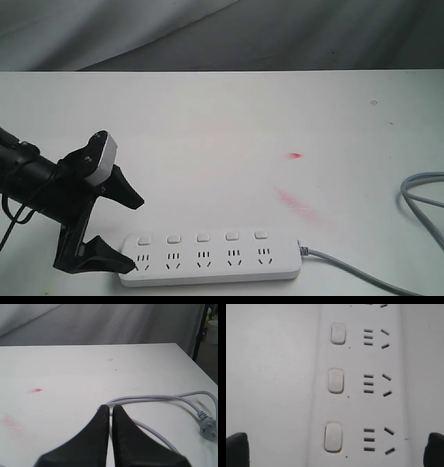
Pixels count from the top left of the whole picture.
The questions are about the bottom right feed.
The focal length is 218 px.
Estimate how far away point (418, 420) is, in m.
0.19
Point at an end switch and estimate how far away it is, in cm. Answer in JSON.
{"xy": [332, 437], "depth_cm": 14.6}
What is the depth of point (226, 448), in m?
0.10
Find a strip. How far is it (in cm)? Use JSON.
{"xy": [360, 413], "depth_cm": 15.5}
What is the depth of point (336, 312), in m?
0.19
